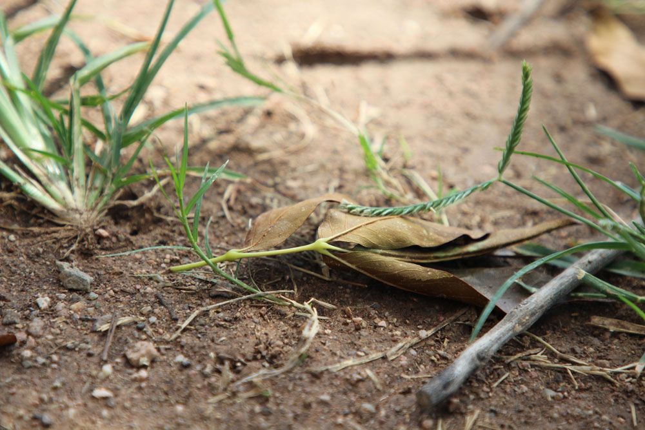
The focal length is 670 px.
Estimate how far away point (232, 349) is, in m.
0.238
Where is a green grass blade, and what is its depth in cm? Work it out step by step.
Location: (532, 267)
Endpoints: (470, 336), (624, 243)
Apparent size = sqrt((624 - 470)^2 + (336 - 243)^2) = 180 px
Real size ≈ 6.5 cm
Distance from the camera = focal length * real size / apparent size = 670 * 6.5 / 180 = 24.2 cm
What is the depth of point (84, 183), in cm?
28.5
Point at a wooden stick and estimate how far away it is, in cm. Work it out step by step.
Location: (509, 328)
Endpoints: (418, 404), (614, 249)
Apparent size = sqrt((614 - 418)^2 + (404 - 249)^2) = 250 px
Real size ≈ 9.0 cm
Distance from the camera = focal length * real size / apparent size = 670 * 9.0 / 250 = 24.1 cm
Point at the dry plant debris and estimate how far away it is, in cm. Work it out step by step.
Location: (390, 248)
Endpoints: (174, 267), (571, 222)
Apparent size = sqrt((571 - 174)^2 + (267 - 222)^2) = 400 px
Real size ≈ 15.8 cm
Distance from the camera = focal length * real size / apparent size = 670 * 15.8 / 400 = 26.5 cm
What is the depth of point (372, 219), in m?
0.269
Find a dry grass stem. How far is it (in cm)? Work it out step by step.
Location: (393, 350)
Endpoints: (311, 370), (466, 310)
Apparent size = sqrt((466 - 311)^2 + (370 - 310)^2) = 166 px
Real size ≈ 6.1 cm
Distance from the camera = focal length * real size / apparent size = 670 * 6.1 / 166 = 24.6 cm
